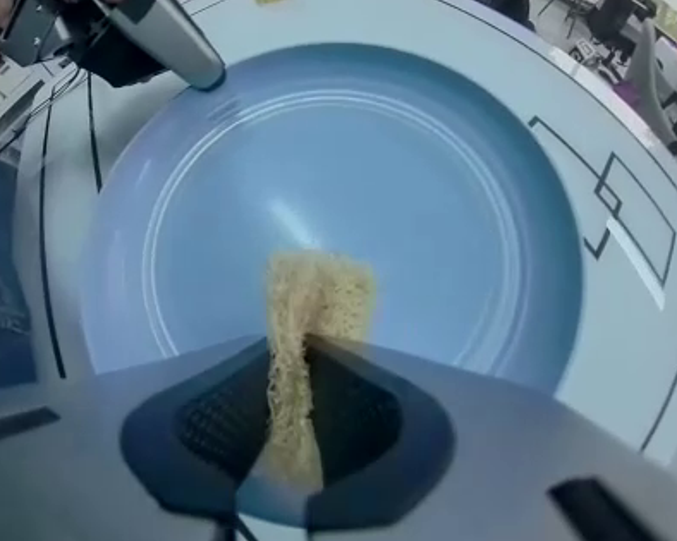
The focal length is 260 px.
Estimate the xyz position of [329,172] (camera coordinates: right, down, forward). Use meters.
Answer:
(-0.005, -0.058, 0.147)

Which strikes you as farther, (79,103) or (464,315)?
(79,103)

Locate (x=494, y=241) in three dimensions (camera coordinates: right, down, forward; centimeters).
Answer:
(8.9, -1.3, 14.1)

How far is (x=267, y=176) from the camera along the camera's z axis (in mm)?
143

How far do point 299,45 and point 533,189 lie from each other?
0.173m

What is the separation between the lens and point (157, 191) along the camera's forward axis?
0.421 feet

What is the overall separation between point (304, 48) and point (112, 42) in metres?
0.144

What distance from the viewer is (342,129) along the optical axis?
14.8 cm

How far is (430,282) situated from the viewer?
0.138m

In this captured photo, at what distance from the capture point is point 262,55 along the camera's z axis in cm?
12.9

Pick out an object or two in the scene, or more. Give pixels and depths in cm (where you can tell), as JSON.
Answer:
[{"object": "white table", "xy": [370, 4], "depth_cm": 20.5}, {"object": "thin yellow sponge", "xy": [317, 297]}, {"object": "blue plate", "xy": [432, 169], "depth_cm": 14.7}]

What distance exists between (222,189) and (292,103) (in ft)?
0.247

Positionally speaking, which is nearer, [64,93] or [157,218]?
[157,218]

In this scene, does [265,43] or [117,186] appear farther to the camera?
[265,43]

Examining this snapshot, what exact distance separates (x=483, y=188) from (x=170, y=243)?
18.7 cm

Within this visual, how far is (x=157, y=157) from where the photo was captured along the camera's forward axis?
0.124 m

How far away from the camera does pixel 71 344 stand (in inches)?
4.86

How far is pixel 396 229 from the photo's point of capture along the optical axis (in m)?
0.143
